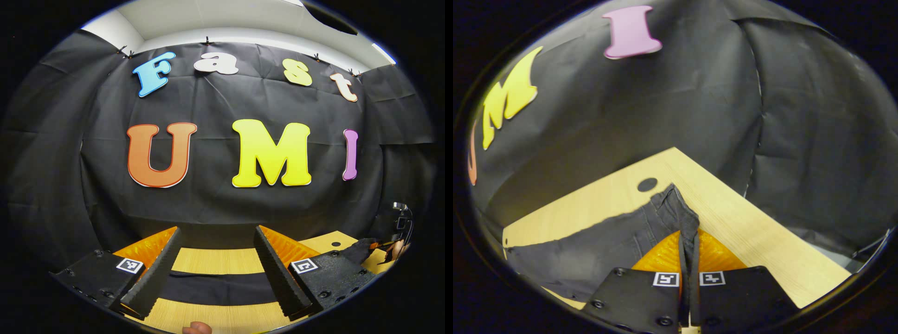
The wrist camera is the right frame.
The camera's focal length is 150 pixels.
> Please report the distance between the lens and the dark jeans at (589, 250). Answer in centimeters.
Maybe 19.0 centimeters.
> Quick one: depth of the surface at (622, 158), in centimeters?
Close to 44.6 centimeters.
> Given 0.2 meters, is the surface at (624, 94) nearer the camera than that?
No.
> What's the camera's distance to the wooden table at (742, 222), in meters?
Somewhere near 0.179 meters.
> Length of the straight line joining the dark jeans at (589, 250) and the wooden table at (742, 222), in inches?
About 10.2 inches apart.
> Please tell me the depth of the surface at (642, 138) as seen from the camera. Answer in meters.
Looks like 0.440 meters.
